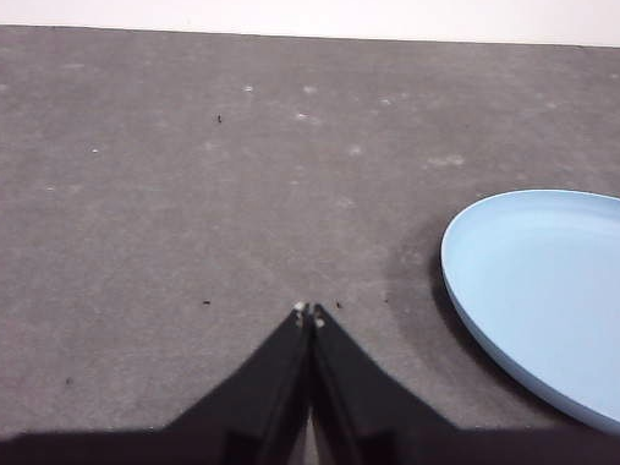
Query: In terms of depth, which comes first from the camera: the point at column 522, row 42 or the point at column 267, row 268?
Result: The point at column 267, row 268
Query: Estimate the distance from the camera to the point at column 136, row 412.
Result: 0.244 m
Query: Tell me the distance between the point at column 487, row 33 and the point at column 267, row 268.
Result: 0.593 m
Query: whats closer to the camera the point at column 91, row 387 or the point at column 598, row 54
Result: The point at column 91, row 387
Query: what depth is the point at column 476, row 6 at
Result: 0.741 m
